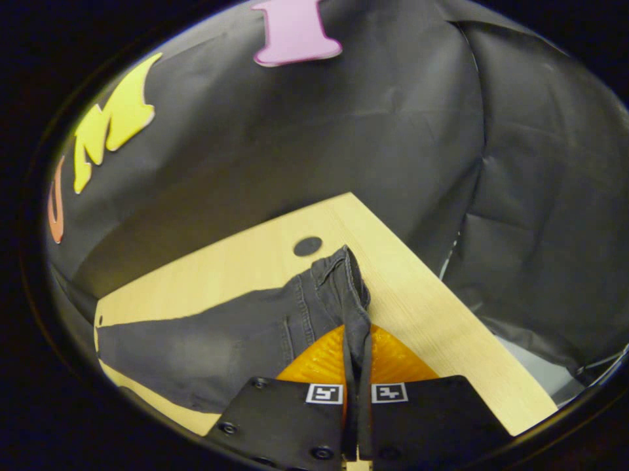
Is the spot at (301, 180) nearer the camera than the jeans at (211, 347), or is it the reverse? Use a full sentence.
Comparing how far the spot at (301, 180) and the jeans at (211, 347) are from the camera, the nearer is the jeans at (211, 347).

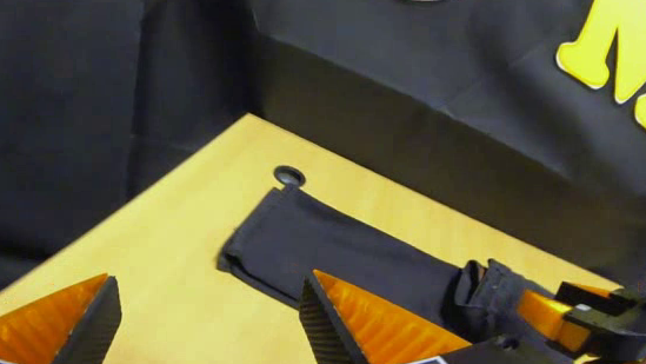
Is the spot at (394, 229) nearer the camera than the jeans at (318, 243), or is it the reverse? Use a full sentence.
Comparing how far the spot at (394, 229) and the jeans at (318, 243) are from the camera, the nearer is the jeans at (318, 243).

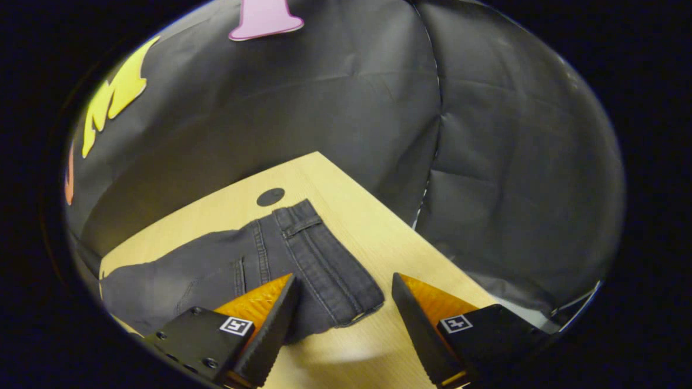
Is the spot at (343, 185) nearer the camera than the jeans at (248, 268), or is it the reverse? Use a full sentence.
Comparing how far the spot at (343, 185) and the jeans at (248, 268) are from the camera, the nearer is the jeans at (248, 268).

